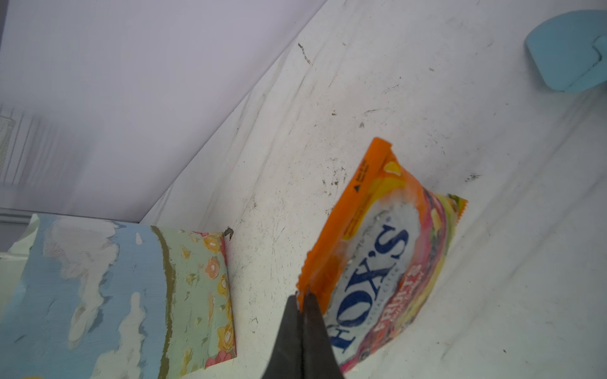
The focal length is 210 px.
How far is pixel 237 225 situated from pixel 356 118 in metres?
0.294

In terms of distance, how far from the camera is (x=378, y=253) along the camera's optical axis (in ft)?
0.329

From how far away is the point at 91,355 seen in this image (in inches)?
8.67

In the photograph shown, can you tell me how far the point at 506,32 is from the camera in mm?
229

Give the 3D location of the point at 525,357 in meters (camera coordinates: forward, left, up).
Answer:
(0.166, -0.177, -0.127)

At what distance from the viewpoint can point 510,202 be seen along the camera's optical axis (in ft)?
0.642

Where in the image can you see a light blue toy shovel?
(571, 49)

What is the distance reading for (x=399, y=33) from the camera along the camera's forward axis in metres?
0.308

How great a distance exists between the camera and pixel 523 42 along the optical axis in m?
0.219

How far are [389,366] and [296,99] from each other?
0.393m

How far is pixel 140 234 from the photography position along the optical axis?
0.302 m

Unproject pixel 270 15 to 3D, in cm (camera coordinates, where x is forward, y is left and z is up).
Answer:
(43.4, 6.0, 32.3)

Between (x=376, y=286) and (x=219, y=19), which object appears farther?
(x=219, y=19)

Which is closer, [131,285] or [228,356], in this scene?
[131,285]

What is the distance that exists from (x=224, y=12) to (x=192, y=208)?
423 millimetres

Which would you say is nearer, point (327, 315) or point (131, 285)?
point (327, 315)

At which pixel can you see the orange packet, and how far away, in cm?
[388, 255], 10.5 cm

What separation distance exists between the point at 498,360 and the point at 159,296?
0.373 m

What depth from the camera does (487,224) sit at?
0.201 metres
